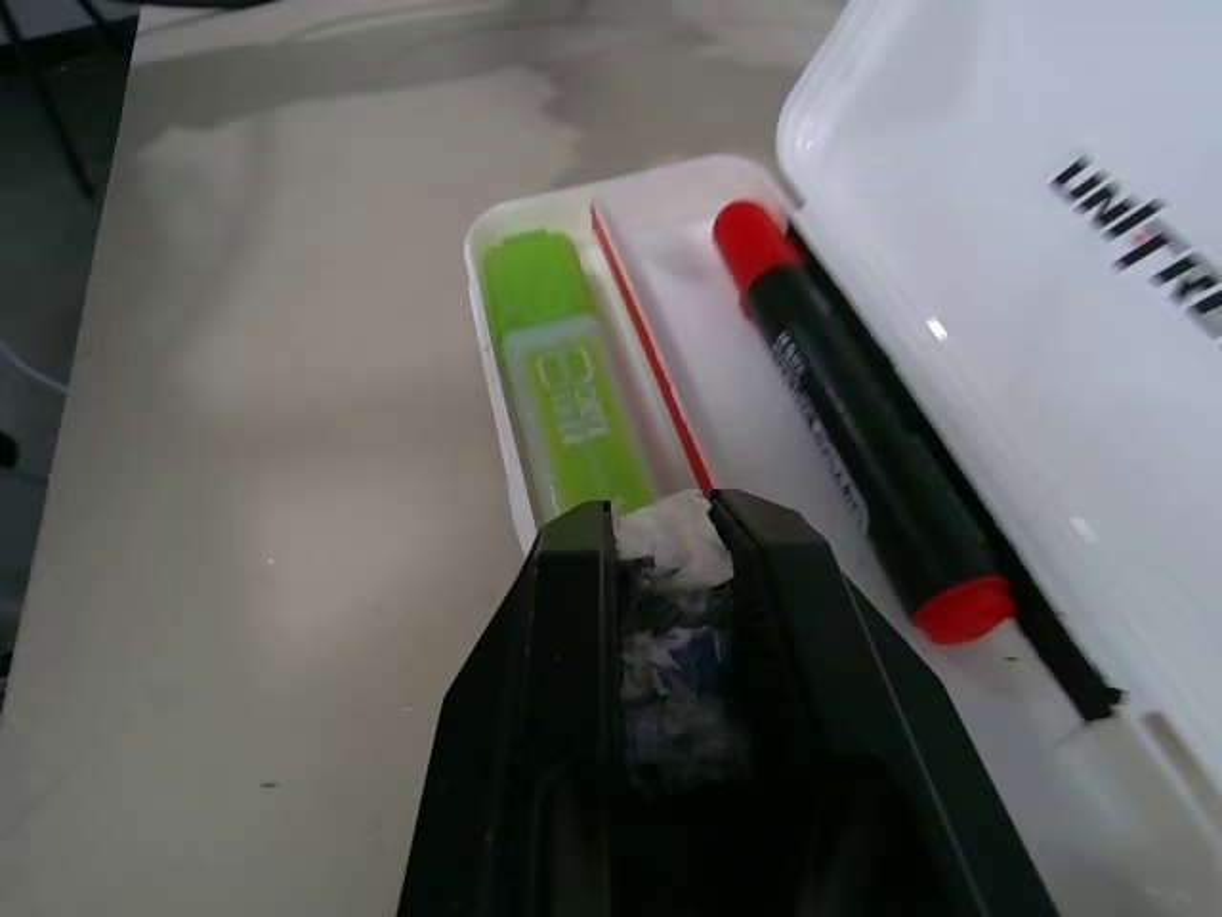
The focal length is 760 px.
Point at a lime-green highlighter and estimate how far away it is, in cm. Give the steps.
Location: (575, 428)
Edges: (511, 388), (611, 363)
Size in the image = sqrt((611 - 511)^2 + (388 - 363)^2) = 103 px
True size: about 2.4 cm
Depth = focal length * true size / size in the image = 760 * 2.4 / 103 = 17.7 cm
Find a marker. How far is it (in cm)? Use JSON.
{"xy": [930, 545], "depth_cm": 14.0}
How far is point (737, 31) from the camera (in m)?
0.29
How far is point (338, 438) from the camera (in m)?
0.19
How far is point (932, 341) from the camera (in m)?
0.17
